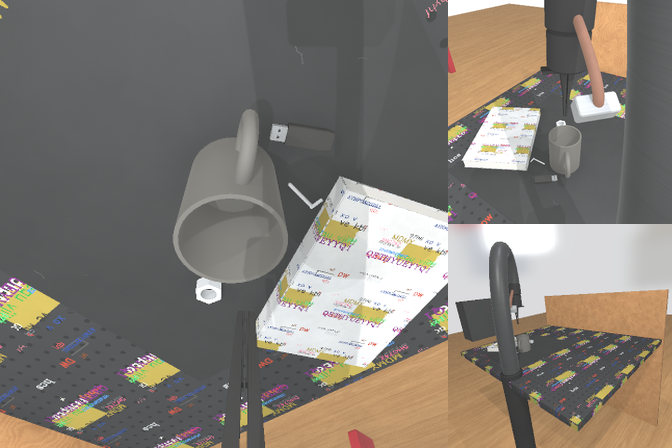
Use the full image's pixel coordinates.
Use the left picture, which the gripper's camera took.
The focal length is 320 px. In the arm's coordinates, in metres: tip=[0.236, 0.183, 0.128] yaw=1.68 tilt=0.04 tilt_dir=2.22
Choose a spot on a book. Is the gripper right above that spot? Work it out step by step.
Book: pixel (363, 275)
Spot straight below the gripper: (242, 152)
Error right in the picture ≈ 0.118 m
Error up in the picture ≈ -0.120 m
Picture right, in the arm's axes = (cos(yaw), sin(yaw)) = (cos(1.68), sin(1.68)) = (-0.109, 0.994)
Picture up, in the arm's axes = (-sin(yaw), cos(yaw)) = (-0.994, -0.109)
Move = error right * picture right + error up * picture up = 0.118 * (-0.109, 0.994) + (-0.120) * (-0.994, -0.109) = (0.106, 0.130) m
Target = tip + move = (0.236, 0.183) + (0.106, 0.130) = (0.342, 0.313) m
Distance to move = sqrt(0.106^2 + 0.130^2) = 0.168 m
Lined up (within 0.02 m)? 0.168 >= 0.02, so no
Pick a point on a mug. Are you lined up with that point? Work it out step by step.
Mug: pixel (232, 224)
Spot straight below the gripper: (242, 152)
Error right in the picture ≈ -0.009 m
Error up in the picture ≈ -0.058 m
Picture right, in the arm's axes = (cos(yaw), sin(yaw)) = (cos(1.68), sin(1.68)) = (-0.109, 0.994)
Picture up, in the arm's axes = (-sin(yaw), cos(yaw)) = (-0.994, -0.109)
Move = error right * picture right + error up * picture up = -0.009 * (-0.109, 0.994) + (-0.058) * (-0.994, -0.109) = (0.059, -0.003) m
Target = tip + move = (0.236, 0.183) + (0.059, -0.003) = (0.295, 0.180) m
Distance to move = sqrt(0.059^2 + (-0.003)^2) = 0.059 m
Lined up (within 0.02 m)? 0.059 >= 0.02, so no
